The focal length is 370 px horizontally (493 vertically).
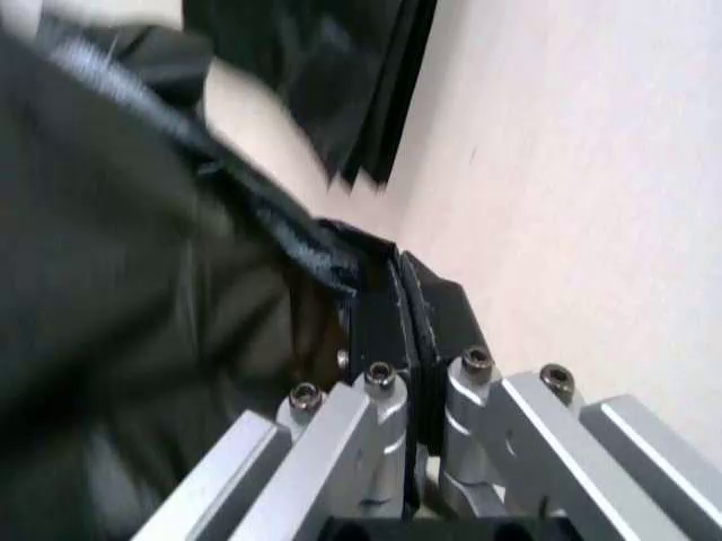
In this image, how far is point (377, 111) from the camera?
31.9cm

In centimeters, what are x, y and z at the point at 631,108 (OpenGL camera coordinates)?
(22.0, 9.9, -29.0)

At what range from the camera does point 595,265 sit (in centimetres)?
34.8

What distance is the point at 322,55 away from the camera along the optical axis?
34.8 cm

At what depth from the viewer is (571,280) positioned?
36.3cm

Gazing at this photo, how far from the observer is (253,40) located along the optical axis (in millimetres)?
416

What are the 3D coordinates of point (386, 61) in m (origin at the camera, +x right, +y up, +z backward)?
(0.025, 0.130, -0.300)

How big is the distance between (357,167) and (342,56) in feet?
0.246

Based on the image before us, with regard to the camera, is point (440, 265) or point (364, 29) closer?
point (364, 29)

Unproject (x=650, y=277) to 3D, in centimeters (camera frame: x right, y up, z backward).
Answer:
(26.7, -0.3, -32.8)

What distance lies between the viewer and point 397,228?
17.45 inches

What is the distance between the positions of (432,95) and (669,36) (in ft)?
0.602

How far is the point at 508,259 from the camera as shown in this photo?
0.388m

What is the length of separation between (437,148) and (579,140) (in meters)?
0.129

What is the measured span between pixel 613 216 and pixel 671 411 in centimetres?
17.1

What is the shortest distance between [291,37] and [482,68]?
19.1 centimetres

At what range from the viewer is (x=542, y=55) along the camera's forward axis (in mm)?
306

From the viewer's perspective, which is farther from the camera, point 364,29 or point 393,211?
point 393,211

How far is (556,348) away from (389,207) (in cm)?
22.0

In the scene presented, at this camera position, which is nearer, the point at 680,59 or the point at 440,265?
the point at 680,59

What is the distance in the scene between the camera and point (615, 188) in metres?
0.316
